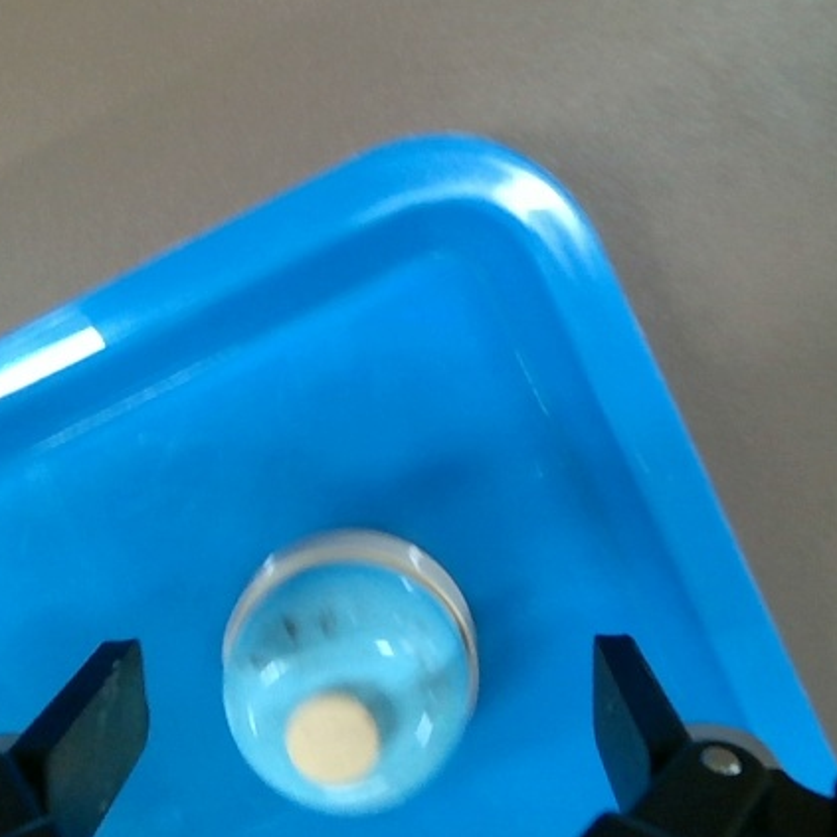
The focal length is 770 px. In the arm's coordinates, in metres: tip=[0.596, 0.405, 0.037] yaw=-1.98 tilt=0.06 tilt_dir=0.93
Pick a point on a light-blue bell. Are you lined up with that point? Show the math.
Light-blue bell: at (351, 667)
Going straight down, the gripper lands at: (370, 640)
Gap right in the image ≈ -0.004 m
Gap up in the image ≈ -0.005 m
Image right, in the arm's axes = (cos(yaw), sin(yaw)) = (cos(-1.98), sin(-1.98)) = (-0.398, -0.917)
Image up, in the arm's axes = (-sin(yaw), cos(yaw)) = (0.917, -0.398)
Move = gap right · image right + gap up · image up = -0.004 · (-0.398, -0.917) + (-0.005) · (0.917, -0.398) = (-0.003, 0.006) m
Target = tip + move = (0.596, 0.405) + (-0.003, 0.006) = (0.593, 0.411) m
Length of the move = √((-0.003)² + 0.006²) = 0.007 m
Lined up (within 0.02 m)? 0.007 < 0.02, so yes
